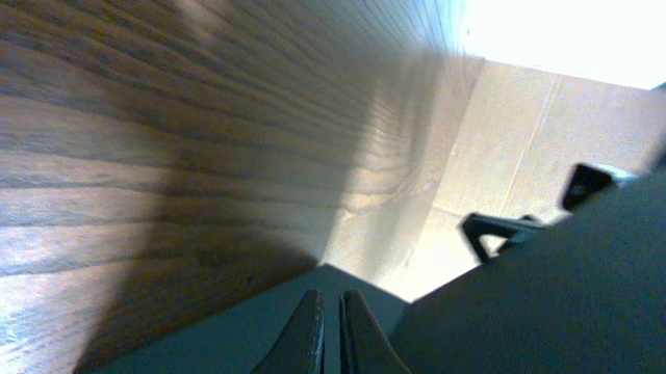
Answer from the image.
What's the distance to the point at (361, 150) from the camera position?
About 29.4 centimeters.
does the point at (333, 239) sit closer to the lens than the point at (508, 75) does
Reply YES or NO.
YES.
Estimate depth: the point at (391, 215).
About 50.6 centimeters.
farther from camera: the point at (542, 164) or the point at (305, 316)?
The point at (542, 164).
